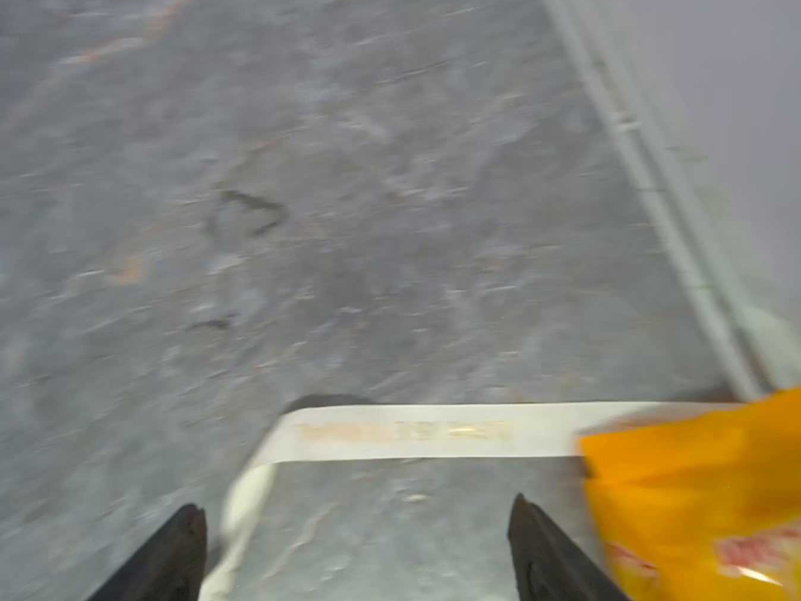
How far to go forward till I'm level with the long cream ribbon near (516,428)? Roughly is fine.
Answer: Approx. 10 cm.
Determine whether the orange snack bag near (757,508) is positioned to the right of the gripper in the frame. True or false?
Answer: True.
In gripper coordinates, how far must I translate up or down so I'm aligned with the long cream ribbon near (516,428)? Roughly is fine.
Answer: Down: 7 cm.
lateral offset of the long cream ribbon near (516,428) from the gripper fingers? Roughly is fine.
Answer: Right: 9 cm.
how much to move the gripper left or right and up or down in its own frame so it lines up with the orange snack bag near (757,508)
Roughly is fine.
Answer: Right: 16 cm, then down: 6 cm.
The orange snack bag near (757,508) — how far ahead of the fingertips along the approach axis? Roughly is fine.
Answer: Approx. 5 cm.
